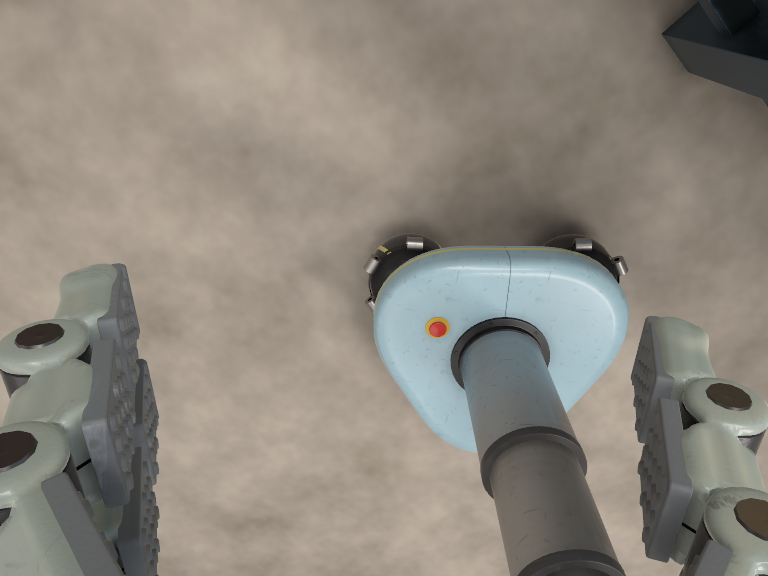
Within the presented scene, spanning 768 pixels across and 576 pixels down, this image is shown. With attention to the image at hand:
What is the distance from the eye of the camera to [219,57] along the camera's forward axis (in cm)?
116.6

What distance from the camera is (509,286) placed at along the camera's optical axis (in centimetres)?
111.8

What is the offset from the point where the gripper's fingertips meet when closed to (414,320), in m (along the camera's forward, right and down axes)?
(1.007, 0.057, 0.049)

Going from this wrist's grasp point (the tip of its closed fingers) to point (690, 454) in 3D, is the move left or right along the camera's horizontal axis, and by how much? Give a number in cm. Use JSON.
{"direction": "right", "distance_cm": 5.0}

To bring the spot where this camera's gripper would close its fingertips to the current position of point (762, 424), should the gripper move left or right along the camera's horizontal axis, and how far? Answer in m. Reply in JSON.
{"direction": "right", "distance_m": 0.066}

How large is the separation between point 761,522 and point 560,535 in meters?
0.735

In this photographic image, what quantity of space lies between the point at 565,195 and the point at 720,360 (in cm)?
63.7

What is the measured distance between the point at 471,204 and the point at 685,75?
488mm

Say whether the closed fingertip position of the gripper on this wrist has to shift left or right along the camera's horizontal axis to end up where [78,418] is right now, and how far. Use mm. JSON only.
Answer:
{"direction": "left", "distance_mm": 48}

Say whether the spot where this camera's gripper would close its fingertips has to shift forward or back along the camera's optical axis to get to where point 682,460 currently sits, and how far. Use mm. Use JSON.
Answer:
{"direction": "back", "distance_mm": 45}

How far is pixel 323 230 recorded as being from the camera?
134.3 cm

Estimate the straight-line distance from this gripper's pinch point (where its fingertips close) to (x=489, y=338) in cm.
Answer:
100.9

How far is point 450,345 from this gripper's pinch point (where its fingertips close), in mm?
1048

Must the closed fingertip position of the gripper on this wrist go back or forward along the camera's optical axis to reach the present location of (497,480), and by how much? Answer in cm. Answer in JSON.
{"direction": "forward", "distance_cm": 74.2}

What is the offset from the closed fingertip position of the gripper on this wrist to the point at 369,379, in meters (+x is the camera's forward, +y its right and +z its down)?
(1.397, -0.039, 0.222)

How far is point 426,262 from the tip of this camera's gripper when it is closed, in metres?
0.984

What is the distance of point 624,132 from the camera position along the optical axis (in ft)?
4.073

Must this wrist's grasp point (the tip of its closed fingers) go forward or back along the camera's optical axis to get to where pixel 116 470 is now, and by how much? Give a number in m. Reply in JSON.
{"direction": "back", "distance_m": 0.052}

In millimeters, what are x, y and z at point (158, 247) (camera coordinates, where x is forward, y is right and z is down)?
(1360, -513, -92)

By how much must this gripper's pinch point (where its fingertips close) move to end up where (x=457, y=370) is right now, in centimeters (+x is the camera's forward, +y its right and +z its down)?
(105.6, 14.6, 15.2)
